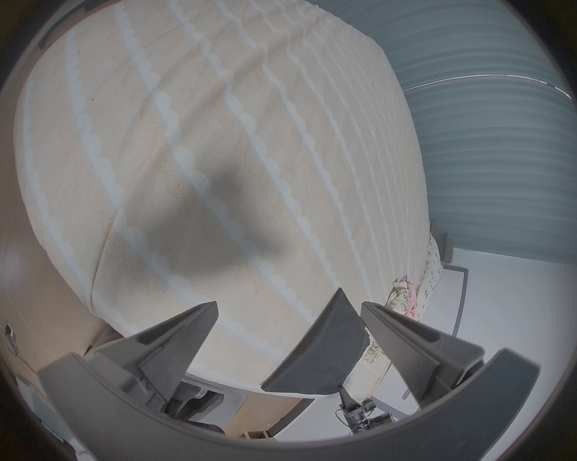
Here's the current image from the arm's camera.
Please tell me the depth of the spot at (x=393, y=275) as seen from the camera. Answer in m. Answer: Approximately 0.485 m.
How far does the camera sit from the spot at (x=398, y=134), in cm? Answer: I'd estimate 45.1 cm.
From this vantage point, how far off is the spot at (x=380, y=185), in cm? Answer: I'd say 34.2 cm.
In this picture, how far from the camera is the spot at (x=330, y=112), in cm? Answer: Approximately 21.9 cm.
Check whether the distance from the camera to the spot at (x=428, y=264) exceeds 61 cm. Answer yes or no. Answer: Yes
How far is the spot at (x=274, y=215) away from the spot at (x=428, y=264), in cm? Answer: Around 145.1 cm, point to point.
